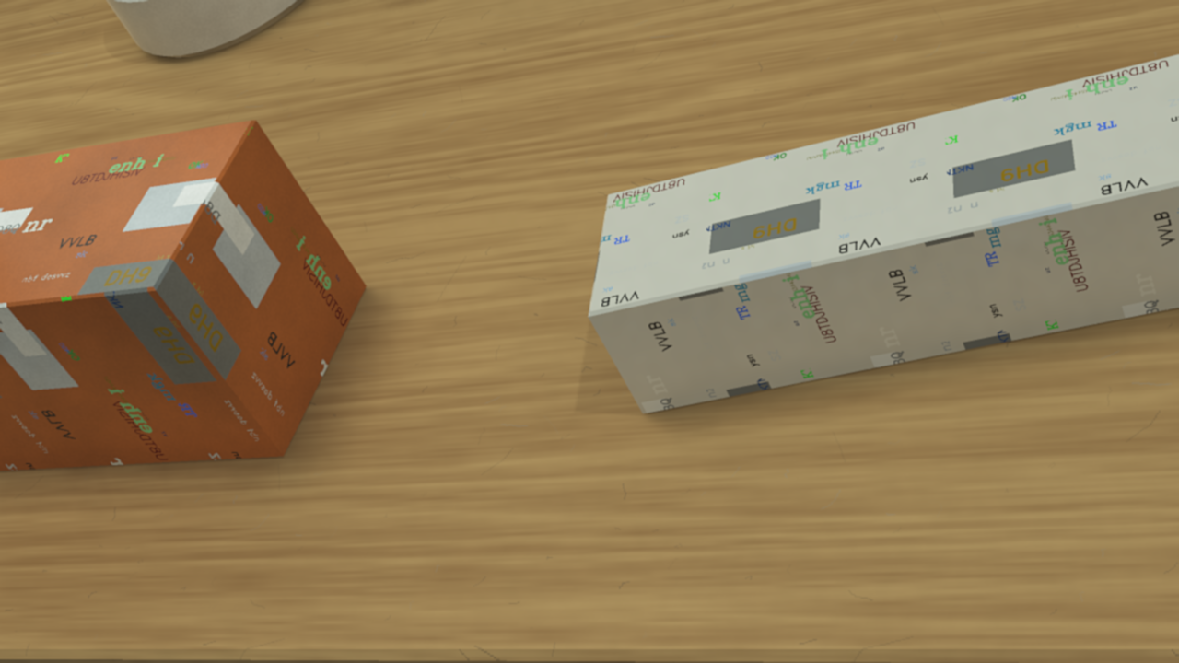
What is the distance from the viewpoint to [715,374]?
1.505ft

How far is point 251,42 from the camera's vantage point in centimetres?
71.0

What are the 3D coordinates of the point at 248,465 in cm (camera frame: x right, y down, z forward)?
(-9.8, 3.9, 52.4)

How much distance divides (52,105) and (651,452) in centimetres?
38.5

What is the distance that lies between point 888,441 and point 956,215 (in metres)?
0.06

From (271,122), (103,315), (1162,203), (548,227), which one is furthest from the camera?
(271,122)

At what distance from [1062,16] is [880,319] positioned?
0.446 ft

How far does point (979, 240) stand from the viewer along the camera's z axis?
0.42 m

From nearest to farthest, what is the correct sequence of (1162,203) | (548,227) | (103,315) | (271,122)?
(1162,203), (103,315), (548,227), (271,122)

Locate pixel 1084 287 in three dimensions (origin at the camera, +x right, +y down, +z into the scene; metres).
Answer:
(0.115, -0.010, 0.424)

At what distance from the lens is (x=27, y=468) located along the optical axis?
0.56 m

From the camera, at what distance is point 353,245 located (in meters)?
0.58

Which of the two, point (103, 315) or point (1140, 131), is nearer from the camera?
point (1140, 131)

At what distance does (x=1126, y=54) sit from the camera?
49.7 cm

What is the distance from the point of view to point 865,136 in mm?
454

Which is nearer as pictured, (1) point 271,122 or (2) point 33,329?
(2) point 33,329

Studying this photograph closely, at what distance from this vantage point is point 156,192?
1.679 feet

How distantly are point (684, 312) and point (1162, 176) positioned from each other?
0.379 ft

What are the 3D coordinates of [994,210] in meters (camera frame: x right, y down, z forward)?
(0.093, -0.028, 0.417)

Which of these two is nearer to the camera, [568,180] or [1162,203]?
[1162,203]

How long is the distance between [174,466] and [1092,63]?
287 mm

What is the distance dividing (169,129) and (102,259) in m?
0.20

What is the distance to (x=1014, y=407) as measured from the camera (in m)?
0.42
